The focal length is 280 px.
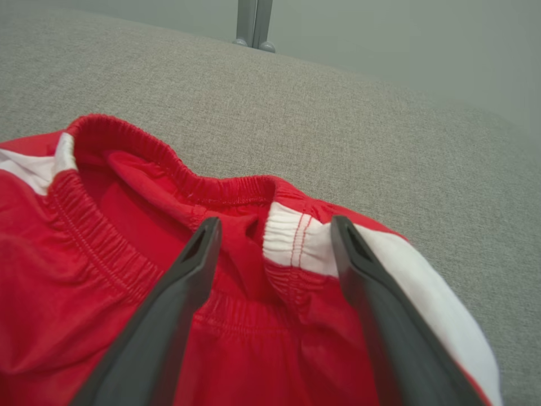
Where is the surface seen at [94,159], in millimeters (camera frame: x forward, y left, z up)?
(156, 100, 25)

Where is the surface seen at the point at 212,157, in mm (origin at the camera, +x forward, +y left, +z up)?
(196, 40, 32)

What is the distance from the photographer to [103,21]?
30.5 cm

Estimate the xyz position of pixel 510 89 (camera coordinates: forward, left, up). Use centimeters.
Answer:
(59.5, -52.5, 24.8)

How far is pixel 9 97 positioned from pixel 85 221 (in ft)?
0.541

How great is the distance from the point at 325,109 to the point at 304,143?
0.195 feet

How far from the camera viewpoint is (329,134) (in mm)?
238

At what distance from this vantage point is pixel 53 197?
0.387ft

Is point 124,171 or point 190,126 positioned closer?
point 124,171

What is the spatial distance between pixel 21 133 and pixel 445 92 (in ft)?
2.459

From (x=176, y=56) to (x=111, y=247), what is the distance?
0.232 m

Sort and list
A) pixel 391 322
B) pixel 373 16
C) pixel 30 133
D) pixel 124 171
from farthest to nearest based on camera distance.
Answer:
pixel 373 16 > pixel 30 133 > pixel 124 171 > pixel 391 322

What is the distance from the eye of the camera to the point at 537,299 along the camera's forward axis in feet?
0.592

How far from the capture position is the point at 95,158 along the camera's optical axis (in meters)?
0.156

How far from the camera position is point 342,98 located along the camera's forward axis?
0.930 feet

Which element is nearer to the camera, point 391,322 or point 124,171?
point 391,322

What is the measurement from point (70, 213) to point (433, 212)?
0.744 ft

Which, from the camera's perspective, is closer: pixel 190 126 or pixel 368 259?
pixel 368 259

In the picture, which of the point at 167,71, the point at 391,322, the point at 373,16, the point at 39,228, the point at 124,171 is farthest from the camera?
the point at 373,16

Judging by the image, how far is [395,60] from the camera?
0.595m

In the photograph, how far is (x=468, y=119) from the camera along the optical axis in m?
0.312

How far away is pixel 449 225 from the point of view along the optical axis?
20.2 centimetres

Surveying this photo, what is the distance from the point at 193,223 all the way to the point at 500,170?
28.5cm
